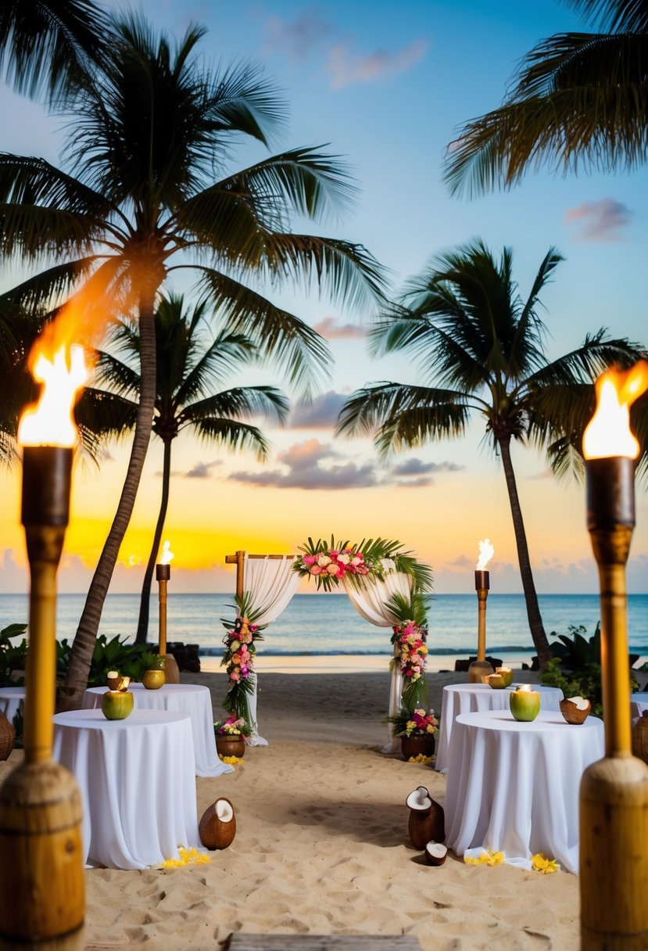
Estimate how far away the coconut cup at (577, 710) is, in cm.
513.7
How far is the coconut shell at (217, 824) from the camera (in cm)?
514.1
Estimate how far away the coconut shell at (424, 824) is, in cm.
516.4
